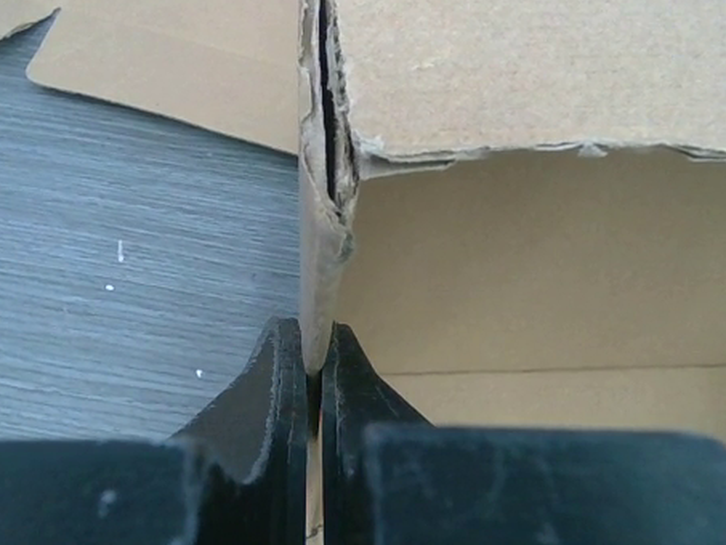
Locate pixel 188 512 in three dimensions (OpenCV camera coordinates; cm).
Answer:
(-1.0, 1.4, 3.6)

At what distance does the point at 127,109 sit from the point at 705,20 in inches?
10.26

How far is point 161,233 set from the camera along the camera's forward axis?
0.909 feet

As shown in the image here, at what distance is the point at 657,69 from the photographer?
4.13 inches

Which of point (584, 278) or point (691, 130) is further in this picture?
point (584, 278)

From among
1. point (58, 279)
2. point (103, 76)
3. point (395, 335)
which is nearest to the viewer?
point (395, 335)

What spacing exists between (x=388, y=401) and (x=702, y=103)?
2.69 inches

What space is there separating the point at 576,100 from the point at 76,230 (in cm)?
23.8

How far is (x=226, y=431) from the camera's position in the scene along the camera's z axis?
8.3 cm

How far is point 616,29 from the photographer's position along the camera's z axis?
4.27 inches

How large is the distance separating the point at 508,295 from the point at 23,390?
19.1 cm

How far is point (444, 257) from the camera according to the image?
0.579ft

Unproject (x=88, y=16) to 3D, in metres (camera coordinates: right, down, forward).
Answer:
(-0.144, -0.135, 0.319)

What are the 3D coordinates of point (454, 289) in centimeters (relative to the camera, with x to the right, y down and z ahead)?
(2.8, 0.5, 19.5)

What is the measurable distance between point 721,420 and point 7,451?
0.940ft

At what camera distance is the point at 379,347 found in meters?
0.229

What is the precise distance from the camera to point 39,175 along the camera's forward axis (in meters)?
0.282

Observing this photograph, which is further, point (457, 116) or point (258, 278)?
point (258, 278)

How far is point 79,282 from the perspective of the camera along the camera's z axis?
10.38 inches

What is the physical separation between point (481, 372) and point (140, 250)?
0.155 metres

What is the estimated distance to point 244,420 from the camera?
0.087m

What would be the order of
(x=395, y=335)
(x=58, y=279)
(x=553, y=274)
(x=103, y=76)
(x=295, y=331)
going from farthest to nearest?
(x=103, y=76), (x=58, y=279), (x=395, y=335), (x=553, y=274), (x=295, y=331)

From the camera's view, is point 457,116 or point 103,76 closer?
point 457,116
